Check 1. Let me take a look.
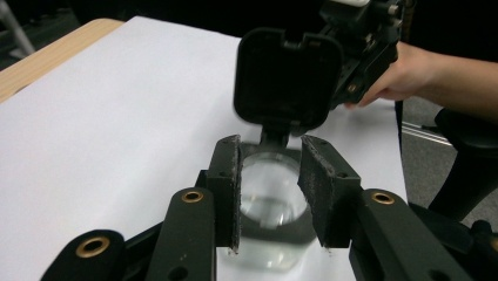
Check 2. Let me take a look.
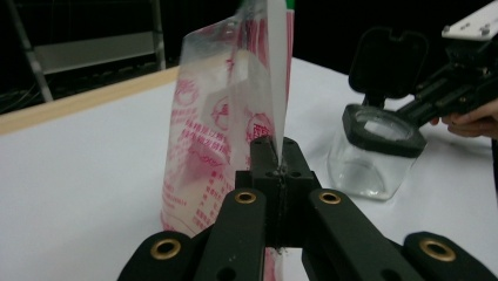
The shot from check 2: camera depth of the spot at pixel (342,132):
11 inches.
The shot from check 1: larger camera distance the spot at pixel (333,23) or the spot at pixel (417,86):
The spot at pixel (417,86).
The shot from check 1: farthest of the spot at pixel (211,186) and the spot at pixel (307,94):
The spot at pixel (307,94).
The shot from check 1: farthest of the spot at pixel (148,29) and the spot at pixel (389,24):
The spot at pixel (148,29).
